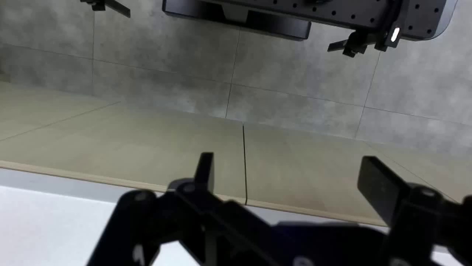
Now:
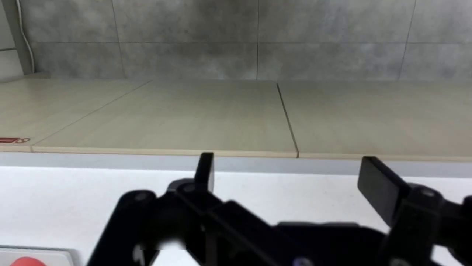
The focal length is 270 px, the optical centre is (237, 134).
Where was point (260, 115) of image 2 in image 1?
[219, 155]
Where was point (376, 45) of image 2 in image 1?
[338, 104]
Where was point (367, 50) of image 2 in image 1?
[330, 107]
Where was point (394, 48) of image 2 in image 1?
[353, 110]
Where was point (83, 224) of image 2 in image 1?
[2, 249]
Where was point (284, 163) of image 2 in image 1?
hidden
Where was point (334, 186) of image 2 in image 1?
hidden
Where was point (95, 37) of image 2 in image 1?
[69, 50]
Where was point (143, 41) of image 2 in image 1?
[118, 63]
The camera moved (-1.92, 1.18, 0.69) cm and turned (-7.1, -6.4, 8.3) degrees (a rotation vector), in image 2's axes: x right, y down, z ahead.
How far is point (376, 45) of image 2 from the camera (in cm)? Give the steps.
In image 1: (338, 104)
Lens distortion: small
Corrected for the turn = (338, 104) rotated by (7.1, 6.4, -8.3) degrees = (369, 49)
Parallax in x = 369 − 376 = -7 px, too small to triangulate
Depth by eye ≈ 86.9 cm
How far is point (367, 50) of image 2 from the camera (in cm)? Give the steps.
In image 1: (330, 107)
Lens distortion: small
Corrected for the turn = (330, 107) rotated by (7.1, 6.4, -8.3) degrees = (360, 54)
Parallax in x = 360 − 367 = -7 px, too small to triangulate
Depth by eye ≈ 87.7 cm
